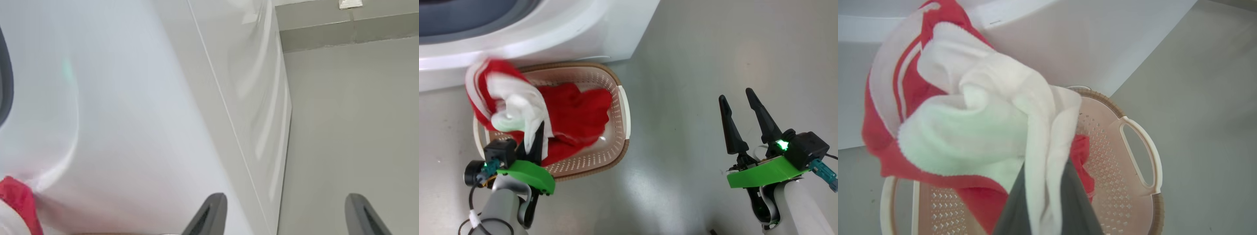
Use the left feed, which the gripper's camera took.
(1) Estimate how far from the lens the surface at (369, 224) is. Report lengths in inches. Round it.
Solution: Around 3 in.
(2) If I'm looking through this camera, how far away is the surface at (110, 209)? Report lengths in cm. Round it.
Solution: Around 38 cm.
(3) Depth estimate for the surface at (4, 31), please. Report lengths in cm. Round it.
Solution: Around 28 cm.
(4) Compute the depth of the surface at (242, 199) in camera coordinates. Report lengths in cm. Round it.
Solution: Around 33 cm.
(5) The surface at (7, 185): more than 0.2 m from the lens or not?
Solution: Yes.
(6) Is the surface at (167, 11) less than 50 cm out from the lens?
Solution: Yes.
